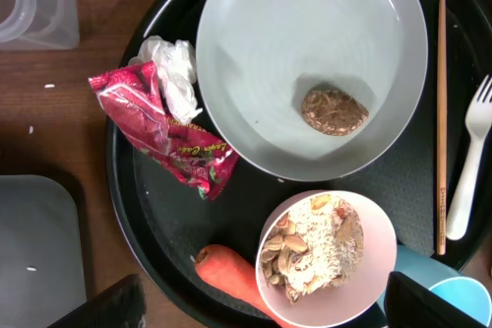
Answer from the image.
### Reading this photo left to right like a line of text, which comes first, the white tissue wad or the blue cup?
the white tissue wad

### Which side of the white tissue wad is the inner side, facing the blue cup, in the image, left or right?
right

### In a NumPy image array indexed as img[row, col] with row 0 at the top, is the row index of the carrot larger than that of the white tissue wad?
yes

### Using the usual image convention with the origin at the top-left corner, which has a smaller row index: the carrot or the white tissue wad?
the white tissue wad

